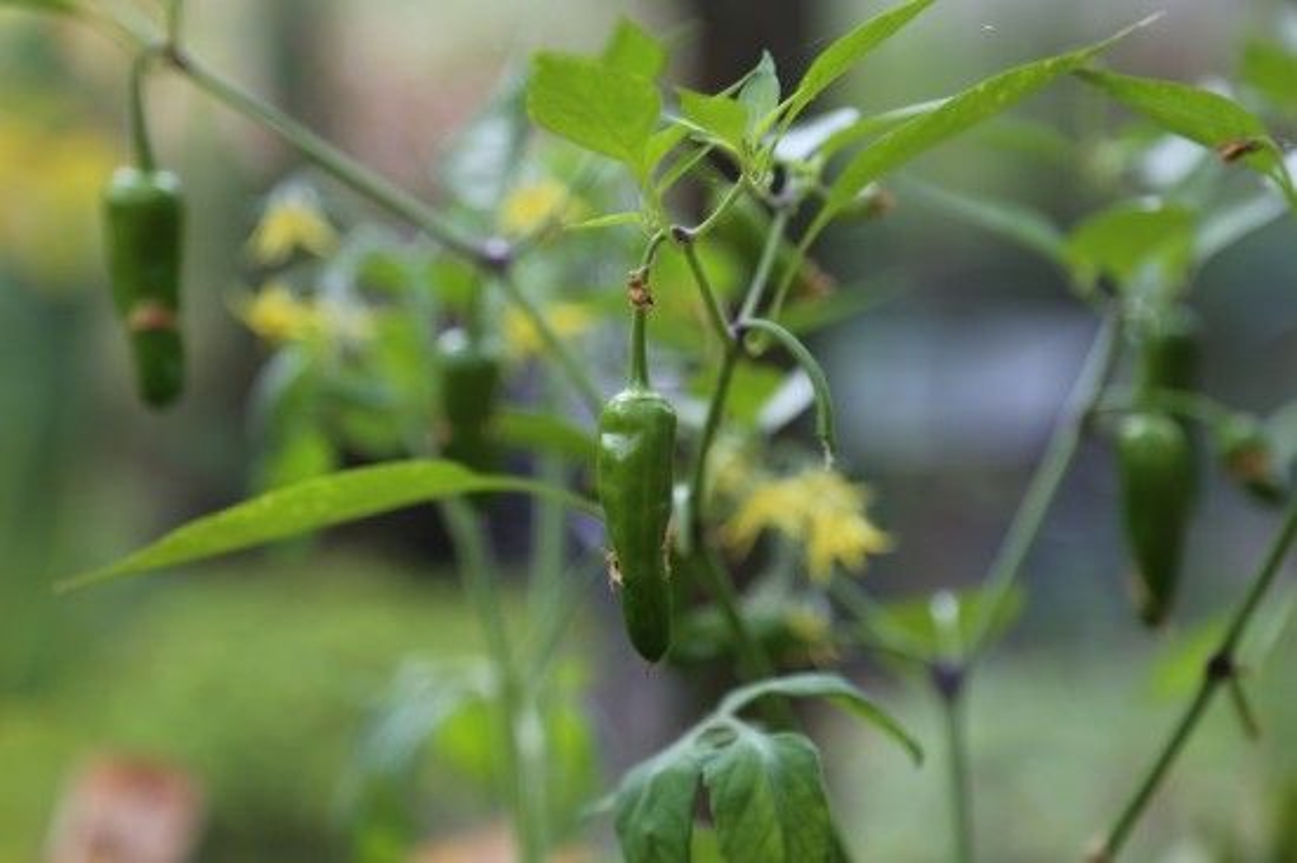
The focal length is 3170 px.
Query: What's the actual width across the pepper stem at pixel (140, 114)? In cm, please. Tell me briefly.
Result: 0.2 cm wide.
Query: what length is the pepper stem at pixel (140, 114)
In cm, please. Tell me briefly.
Result: Somewhere around 2.0 cm.
Query: I'd like the distance from the camera to the green chili pepper at pixel (637, 491). In cm, please. Tell me briefly.
Result: Maybe 43.8 cm.
